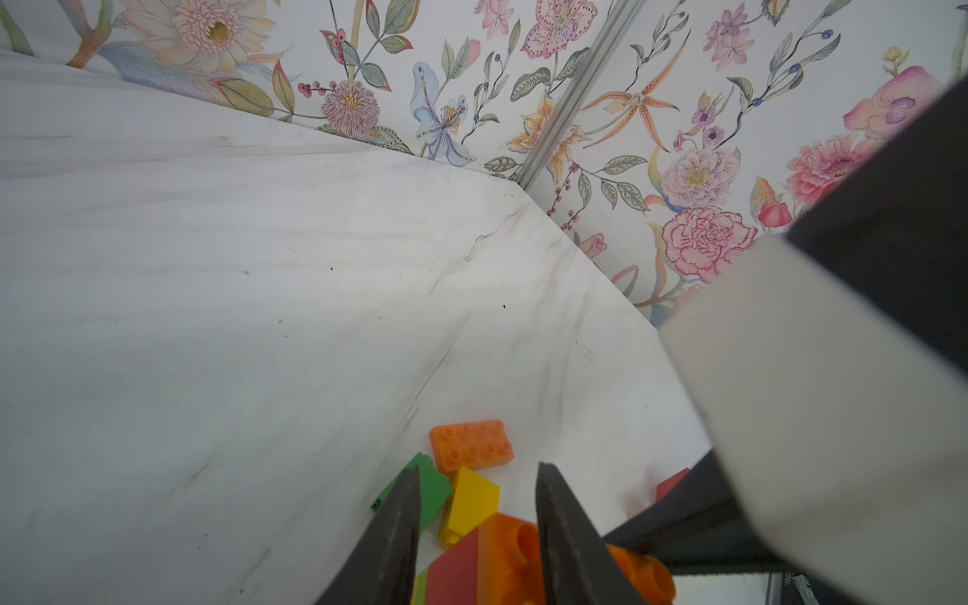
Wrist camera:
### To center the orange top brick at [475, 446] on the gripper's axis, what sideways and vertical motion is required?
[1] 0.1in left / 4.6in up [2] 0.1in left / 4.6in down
2

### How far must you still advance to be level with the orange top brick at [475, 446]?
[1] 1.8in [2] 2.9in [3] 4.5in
3

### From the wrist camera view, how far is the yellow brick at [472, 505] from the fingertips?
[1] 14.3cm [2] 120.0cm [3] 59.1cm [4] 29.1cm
1

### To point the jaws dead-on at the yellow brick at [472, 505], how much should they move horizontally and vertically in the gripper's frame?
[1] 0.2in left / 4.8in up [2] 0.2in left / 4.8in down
2

